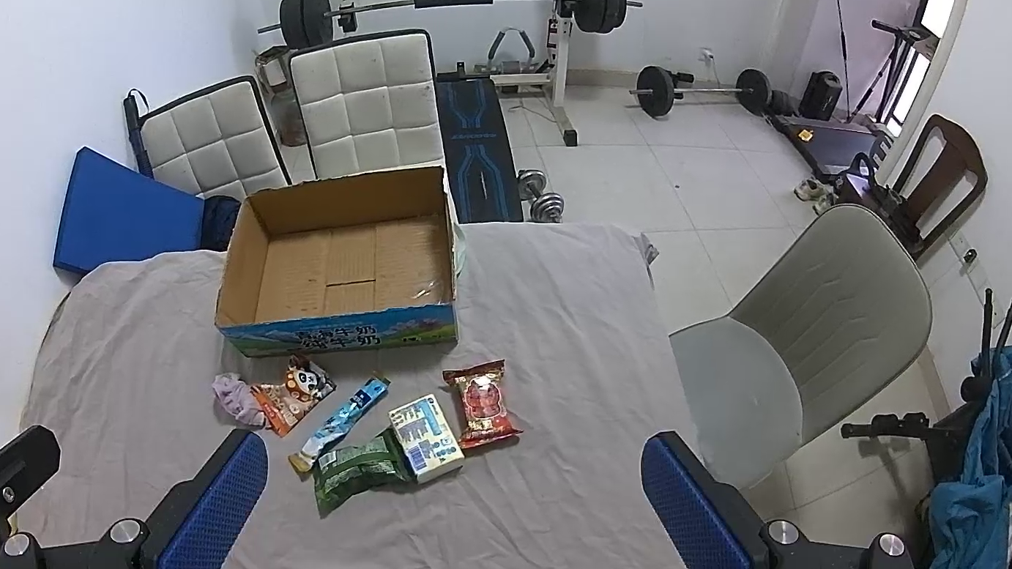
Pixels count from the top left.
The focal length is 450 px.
<question>If a gripper can open just wide enough to grasp the empty open cardboard box at pixel column 343, row 262, can it open wide enough to grasp the white carton at pixel column 425, row 436?</question>
<answer>yes</answer>
<question>Would placing the empty open cardboard box at pixel column 343, row 262 require less free space than placing the white carton at pixel column 425, row 436?</question>
<answer>no</answer>
